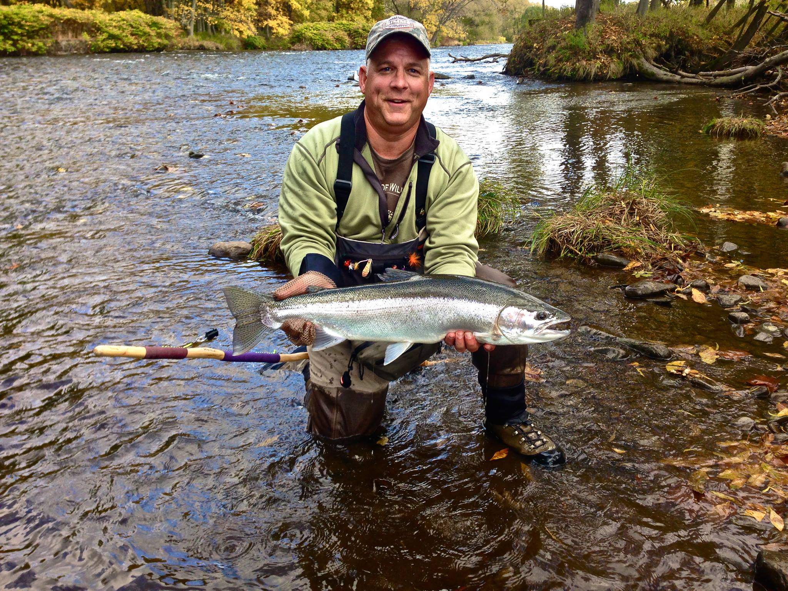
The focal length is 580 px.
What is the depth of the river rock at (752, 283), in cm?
543.4
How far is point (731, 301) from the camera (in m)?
5.211
